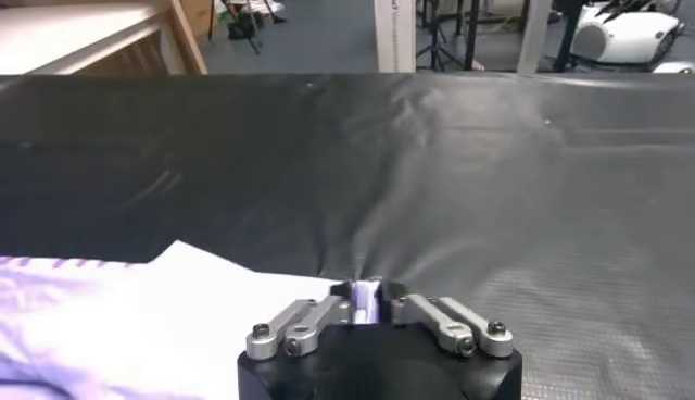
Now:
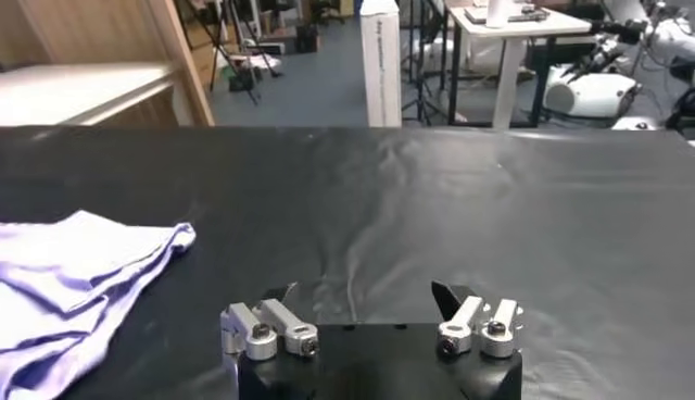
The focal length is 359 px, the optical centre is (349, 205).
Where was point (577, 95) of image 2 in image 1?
[610, 37]
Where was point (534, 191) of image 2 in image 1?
[592, 154]
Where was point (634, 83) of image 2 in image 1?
[677, 22]
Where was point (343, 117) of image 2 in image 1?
[351, 67]
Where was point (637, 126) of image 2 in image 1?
[681, 72]
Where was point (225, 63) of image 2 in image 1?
[223, 8]
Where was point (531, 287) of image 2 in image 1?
[598, 288]
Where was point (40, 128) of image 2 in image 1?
[3, 79]
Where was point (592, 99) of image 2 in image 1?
[627, 42]
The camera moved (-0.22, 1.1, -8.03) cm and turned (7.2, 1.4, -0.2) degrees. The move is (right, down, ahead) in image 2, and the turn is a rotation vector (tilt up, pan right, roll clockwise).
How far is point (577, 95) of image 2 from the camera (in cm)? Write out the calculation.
In image 1: (610, 37)
Lens distortion: small
Corrected for the turn = (610, 37) rotated by (-7.2, -1.4, 0.2) degrees = (585, 92)
Disparity in x = 585 - 577 = 8 px, too small to triangulate
Depth by eye: about 230.8 cm
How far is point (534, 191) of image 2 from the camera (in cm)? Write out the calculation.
In image 1: (592, 154)
Lens distortion: small
Corrected for the turn = (592, 154) rotated by (-7.2, -1.4, 0.2) degrees = (577, 201)
Disparity in x = 577 - 534 = 43 px
Pixels from centre = 577 - 349 = 228 px
Depth = (focal length * move right - pixels from centre * move ahead) / disparity = (359 * (-0.22) - 228 * (-8.03)) / 43 = (-78.98 - (-1830.84)) / 43 = 1751.86 / 43 = 40.7 cm
